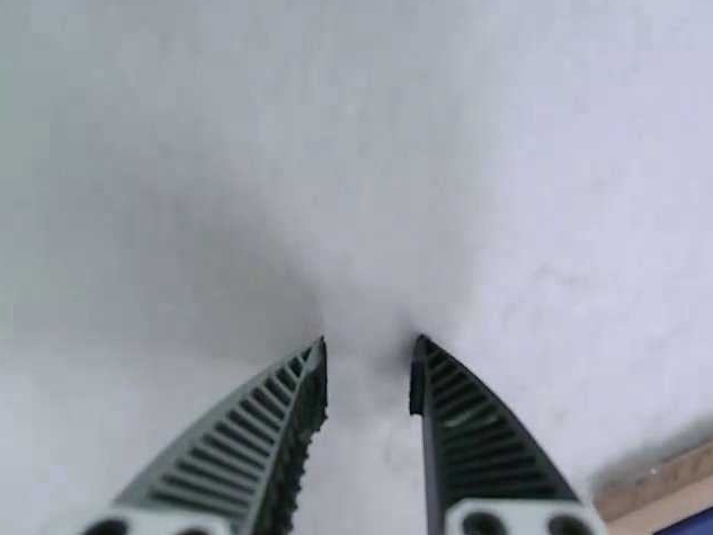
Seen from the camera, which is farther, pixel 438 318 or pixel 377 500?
pixel 377 500

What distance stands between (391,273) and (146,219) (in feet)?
0.202

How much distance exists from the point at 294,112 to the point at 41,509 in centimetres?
15.1

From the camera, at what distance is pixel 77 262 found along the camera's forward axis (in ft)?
0.427

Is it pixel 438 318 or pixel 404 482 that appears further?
pixel 404 482

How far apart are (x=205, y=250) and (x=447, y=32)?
0.247ft

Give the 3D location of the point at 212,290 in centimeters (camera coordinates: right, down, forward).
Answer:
(-3.7, 0.6, 13.1)

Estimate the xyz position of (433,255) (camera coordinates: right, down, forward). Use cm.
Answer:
(1.9, -0.3, 12.5)

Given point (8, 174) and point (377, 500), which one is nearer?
point (8, 174)

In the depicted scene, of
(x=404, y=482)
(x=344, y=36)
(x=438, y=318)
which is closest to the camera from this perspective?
(x=344, y=36)

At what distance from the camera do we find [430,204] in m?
0.120

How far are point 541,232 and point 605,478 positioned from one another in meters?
0.079

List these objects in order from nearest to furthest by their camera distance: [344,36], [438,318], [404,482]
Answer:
[344,36] → [438,318] → [404,482]

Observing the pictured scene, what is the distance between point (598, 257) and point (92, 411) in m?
0.144

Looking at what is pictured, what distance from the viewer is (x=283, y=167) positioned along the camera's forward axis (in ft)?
0.389

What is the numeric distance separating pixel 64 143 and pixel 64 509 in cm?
11.8

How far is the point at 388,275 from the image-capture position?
0.128 m

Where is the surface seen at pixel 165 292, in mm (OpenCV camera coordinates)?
(-50, 6, 132)

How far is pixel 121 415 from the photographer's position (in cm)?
14.8

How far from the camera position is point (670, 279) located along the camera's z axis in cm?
12.6

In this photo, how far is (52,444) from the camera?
0.153m

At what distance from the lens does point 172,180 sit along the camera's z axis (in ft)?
0.397

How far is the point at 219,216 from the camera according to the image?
0.124 m
